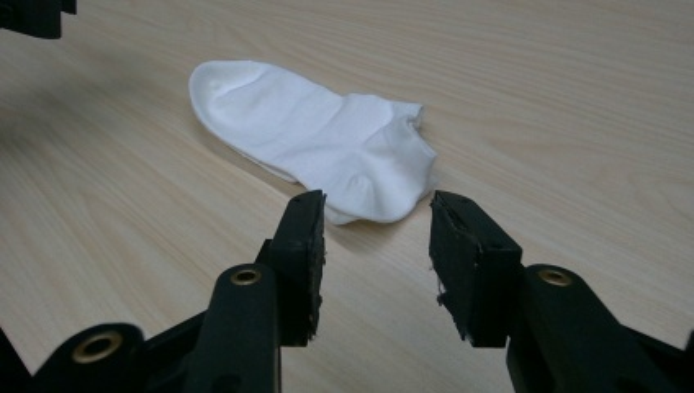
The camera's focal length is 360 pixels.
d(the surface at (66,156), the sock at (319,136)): 7.2 in
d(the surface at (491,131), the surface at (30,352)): 10.7 in
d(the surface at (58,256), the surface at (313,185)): 5.8 in
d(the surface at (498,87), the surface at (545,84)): 1.3 in
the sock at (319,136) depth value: 9.0 in
